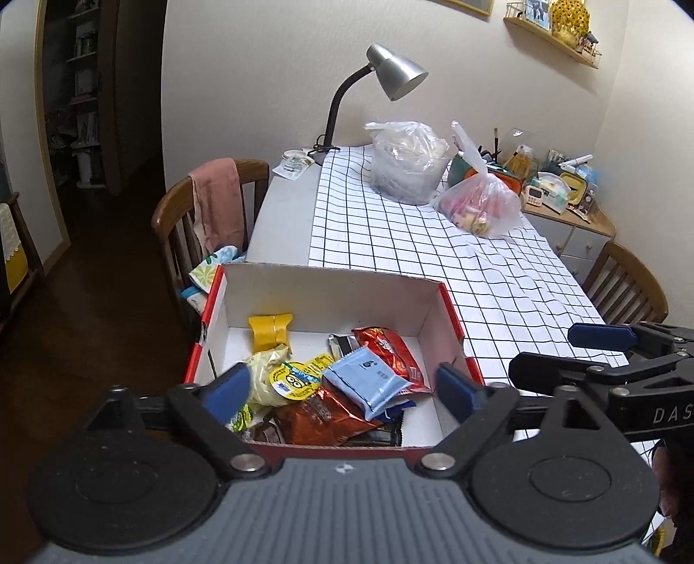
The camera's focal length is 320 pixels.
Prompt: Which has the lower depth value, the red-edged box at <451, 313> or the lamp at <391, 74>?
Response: The red-edged box

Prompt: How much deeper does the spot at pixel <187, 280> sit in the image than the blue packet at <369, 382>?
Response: About 454 mm

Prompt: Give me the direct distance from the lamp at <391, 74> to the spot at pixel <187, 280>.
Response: About 763 mm

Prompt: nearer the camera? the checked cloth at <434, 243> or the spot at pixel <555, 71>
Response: The checked cloth at <434, 243>

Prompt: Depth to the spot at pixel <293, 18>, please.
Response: About 780 mm

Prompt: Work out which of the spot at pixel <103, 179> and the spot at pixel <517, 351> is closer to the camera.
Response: The spot at pixel <517, 351>

